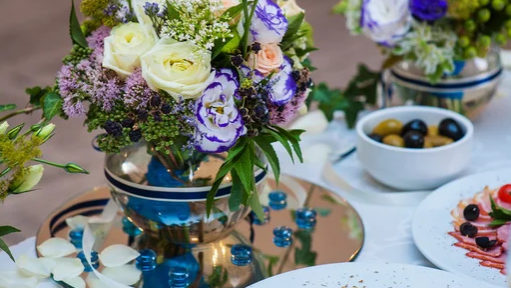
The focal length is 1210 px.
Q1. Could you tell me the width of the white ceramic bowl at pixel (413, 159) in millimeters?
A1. 117

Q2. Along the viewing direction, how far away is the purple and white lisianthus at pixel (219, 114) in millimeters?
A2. 1011

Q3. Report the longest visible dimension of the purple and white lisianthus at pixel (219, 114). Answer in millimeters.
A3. 71

